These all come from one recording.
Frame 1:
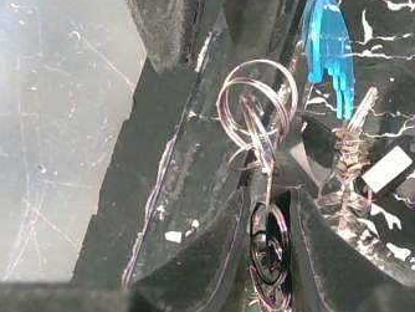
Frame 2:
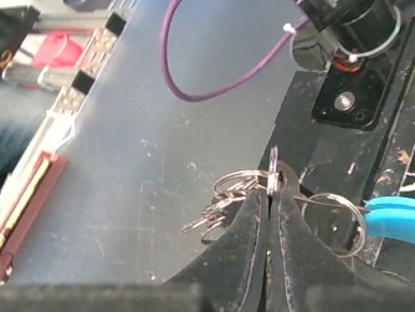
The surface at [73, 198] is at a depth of 68.0 cm.
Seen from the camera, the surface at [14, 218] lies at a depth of 67.4 cm.
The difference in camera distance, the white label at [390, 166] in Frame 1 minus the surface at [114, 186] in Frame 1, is -12.3 cm.
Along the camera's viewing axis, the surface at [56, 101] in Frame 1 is 46.2 cm out.
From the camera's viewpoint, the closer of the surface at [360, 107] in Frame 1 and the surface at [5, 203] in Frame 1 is the surface at [360, 107] in Frame 1.
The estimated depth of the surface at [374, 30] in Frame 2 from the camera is 41.7 cm.
